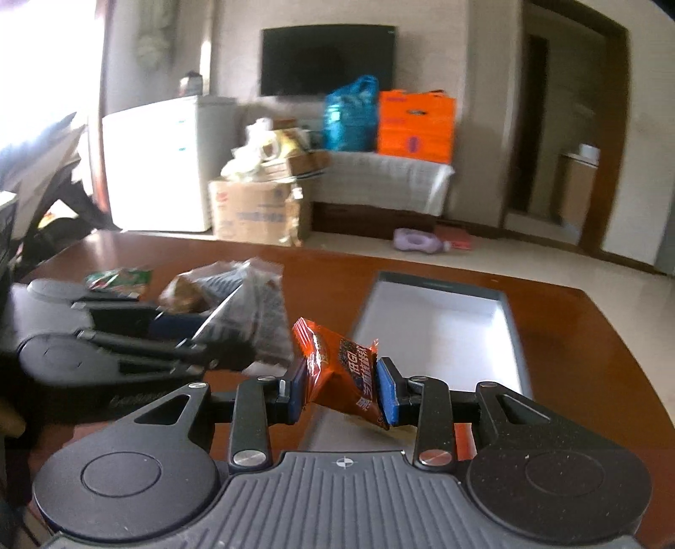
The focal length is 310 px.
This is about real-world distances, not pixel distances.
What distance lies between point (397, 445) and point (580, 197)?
3289 millimetres

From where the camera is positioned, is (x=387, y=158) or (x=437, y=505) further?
(x=387, y=158)

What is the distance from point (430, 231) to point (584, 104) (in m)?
2.851

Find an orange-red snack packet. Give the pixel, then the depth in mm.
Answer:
(339, 370), 125 mm

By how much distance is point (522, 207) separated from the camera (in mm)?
3113

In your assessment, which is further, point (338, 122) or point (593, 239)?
point (593, 239)

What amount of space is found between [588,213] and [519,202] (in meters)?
1.055

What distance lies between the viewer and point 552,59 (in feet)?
7.175

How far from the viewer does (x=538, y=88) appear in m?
2.417

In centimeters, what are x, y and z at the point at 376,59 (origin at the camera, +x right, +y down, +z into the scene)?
(19.7, -145.9, 161.8)

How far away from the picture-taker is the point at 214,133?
5.446ft

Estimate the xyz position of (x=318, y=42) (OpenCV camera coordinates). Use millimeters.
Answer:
(-179, -1609, 1598)

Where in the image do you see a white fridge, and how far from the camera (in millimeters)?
[160,161], 1573 millimeters

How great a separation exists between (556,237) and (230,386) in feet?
9.757

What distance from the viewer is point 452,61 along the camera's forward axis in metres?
1.604

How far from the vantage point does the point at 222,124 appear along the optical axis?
5.710 ft

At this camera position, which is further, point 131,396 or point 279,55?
point 279,55

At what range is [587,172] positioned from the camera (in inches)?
87.08

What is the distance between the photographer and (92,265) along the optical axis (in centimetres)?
48.1
